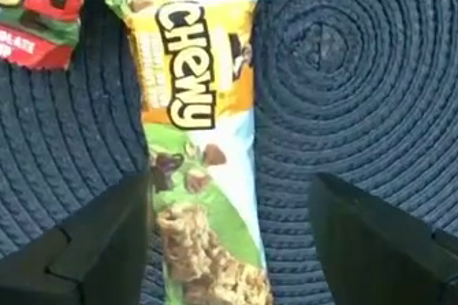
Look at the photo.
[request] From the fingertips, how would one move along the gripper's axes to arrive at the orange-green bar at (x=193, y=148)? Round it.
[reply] 0.01 meters left, 0.00 meters up, 0.02 meters forward
